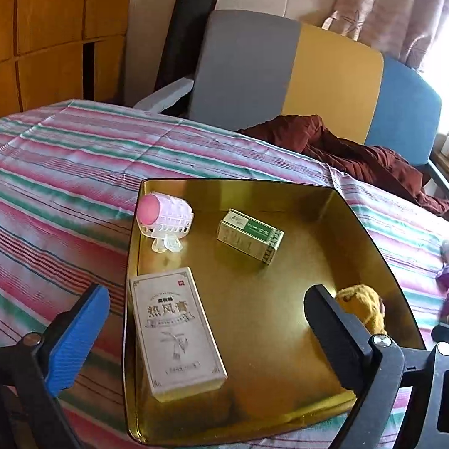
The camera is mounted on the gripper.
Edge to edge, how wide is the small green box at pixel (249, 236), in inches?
1.7
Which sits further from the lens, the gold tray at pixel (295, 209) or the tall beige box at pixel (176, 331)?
gold tray
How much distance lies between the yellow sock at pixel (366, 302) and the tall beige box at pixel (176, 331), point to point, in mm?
169
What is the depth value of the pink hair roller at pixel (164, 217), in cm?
25.3
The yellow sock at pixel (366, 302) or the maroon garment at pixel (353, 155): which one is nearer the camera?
yellow sock
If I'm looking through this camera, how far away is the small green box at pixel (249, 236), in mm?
285
